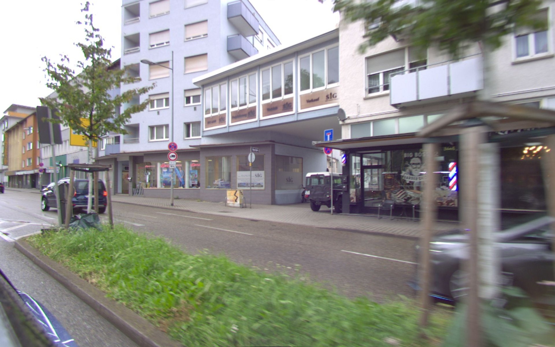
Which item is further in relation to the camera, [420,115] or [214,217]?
[214,217]

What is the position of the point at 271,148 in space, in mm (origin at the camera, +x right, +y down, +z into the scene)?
(-122, -1591, 19640)

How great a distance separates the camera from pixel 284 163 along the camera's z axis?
2676cm

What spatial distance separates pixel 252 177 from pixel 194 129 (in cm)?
801

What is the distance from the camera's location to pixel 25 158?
55.3 m

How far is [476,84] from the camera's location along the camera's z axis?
173cm

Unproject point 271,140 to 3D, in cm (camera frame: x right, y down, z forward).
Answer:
(-13, -213, 1976)

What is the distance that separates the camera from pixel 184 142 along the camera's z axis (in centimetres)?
2452

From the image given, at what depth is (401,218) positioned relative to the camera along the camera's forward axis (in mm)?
12035

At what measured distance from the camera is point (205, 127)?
71.4 feet

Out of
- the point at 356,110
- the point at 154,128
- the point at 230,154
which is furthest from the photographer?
the point at 154,128

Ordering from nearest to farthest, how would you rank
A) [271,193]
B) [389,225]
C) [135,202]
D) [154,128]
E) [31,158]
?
[389,225], [271,193], [135,202], [154,128], [31,158]

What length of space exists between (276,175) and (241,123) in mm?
4223

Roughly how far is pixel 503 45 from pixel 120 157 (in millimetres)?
30625

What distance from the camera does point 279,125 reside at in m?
17.3

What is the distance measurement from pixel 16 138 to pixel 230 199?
222 feet

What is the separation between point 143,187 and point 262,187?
563 inches

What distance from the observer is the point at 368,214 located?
43.7ft

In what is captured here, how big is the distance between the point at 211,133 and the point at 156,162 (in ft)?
25.0

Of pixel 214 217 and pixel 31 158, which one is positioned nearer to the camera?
pixel 214 217

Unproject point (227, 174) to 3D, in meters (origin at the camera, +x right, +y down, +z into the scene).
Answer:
(-3.39, 0.12, 21.42)

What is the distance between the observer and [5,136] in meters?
65.3

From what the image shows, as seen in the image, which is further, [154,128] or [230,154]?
[154,128]
